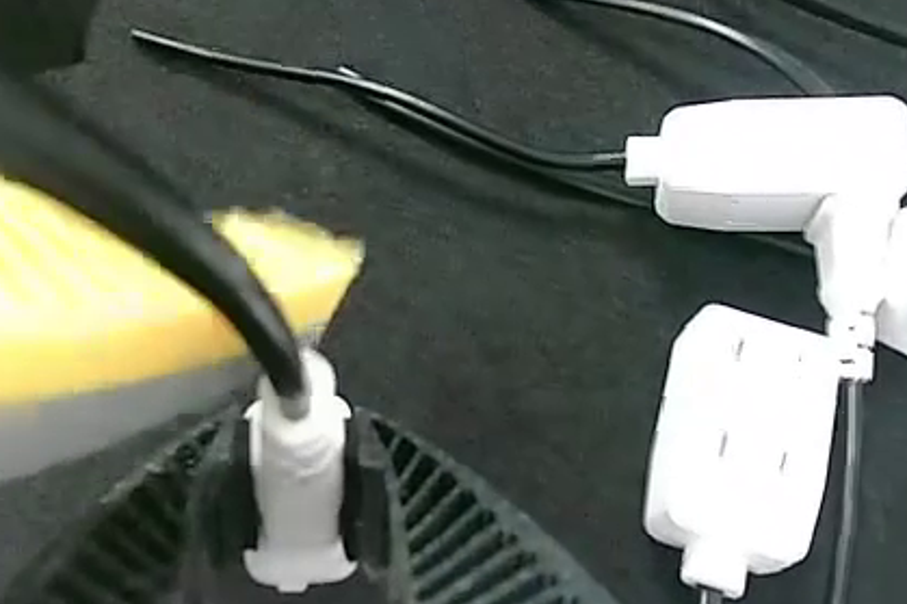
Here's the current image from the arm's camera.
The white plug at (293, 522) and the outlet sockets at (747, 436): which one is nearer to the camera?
the white plug
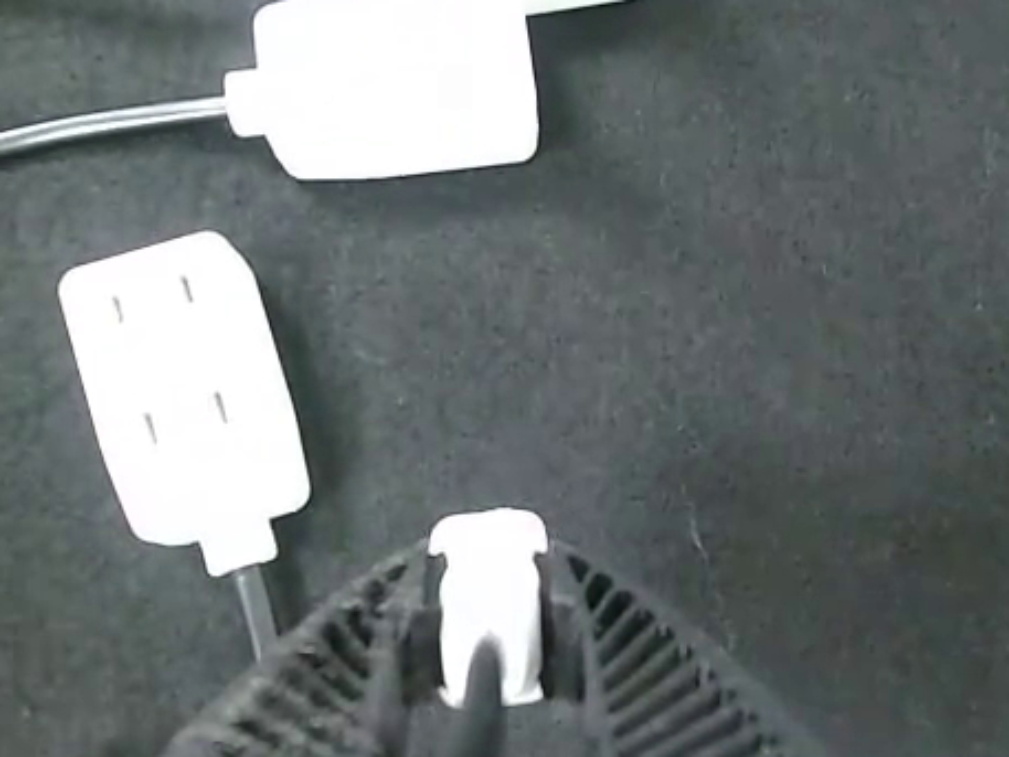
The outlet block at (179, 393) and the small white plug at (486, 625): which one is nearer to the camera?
the small white plug
